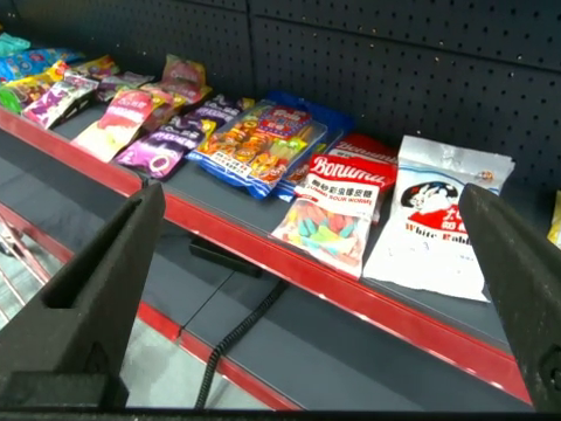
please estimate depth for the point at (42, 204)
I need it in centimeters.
Its depth is about 116.7 centimeters.
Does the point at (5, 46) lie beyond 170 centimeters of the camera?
no
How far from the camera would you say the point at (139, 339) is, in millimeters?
The point at (139, 339) sits about 978 millimeters away.
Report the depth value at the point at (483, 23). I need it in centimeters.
49.5 centimeters.
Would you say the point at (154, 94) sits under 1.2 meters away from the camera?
yes
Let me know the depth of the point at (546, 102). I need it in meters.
It's roughly 0.511 meters from the lens.
